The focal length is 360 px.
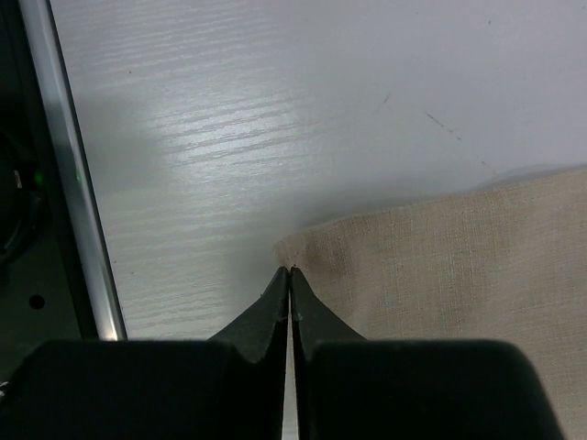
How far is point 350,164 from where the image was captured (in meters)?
0.158

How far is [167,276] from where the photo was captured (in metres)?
0.160

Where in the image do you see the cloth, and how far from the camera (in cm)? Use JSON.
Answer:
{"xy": [459, 257], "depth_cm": 16.4}

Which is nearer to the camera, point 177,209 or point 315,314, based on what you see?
point 315,314

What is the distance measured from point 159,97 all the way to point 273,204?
67mm

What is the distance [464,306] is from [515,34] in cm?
12.4

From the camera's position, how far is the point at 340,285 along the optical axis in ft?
0.536

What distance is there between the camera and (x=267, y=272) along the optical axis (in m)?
0.162

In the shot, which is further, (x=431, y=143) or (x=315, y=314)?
(x=431, y=143)

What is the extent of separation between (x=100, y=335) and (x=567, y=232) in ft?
0.717

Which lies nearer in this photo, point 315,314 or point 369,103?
point 315,314

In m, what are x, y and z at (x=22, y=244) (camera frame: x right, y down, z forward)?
(-0.108, 0.009, 0.143)

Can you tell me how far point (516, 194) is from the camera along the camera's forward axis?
6.40 inches

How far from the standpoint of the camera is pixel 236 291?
0.162 m

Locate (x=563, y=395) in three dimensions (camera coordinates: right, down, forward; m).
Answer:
(0.134, 0.086, 0.174)

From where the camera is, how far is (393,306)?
0.166 m

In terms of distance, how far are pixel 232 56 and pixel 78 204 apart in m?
0.091

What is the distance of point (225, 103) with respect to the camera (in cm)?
15.3
